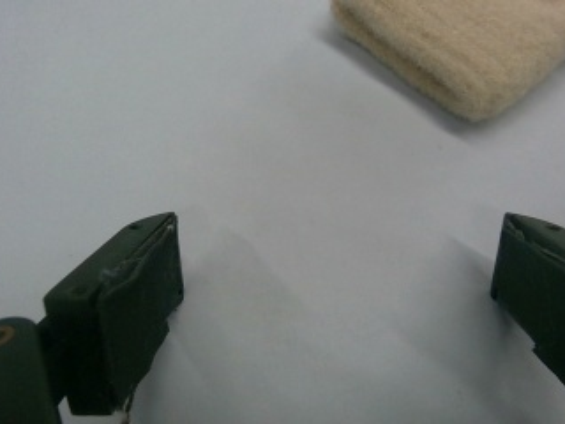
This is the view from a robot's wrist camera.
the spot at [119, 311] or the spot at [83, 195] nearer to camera the spot at [119, 311]
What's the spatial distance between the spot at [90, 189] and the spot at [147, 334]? approximately 0.064m
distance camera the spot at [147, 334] approximately 0.075m
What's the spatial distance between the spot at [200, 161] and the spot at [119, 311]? approximately 0.067m
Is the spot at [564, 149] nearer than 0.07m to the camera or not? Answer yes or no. no
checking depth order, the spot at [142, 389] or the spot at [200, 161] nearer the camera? the spot at [142, 389]
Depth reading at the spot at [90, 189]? approximately 0.122m
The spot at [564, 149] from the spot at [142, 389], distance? approximately 0.142m
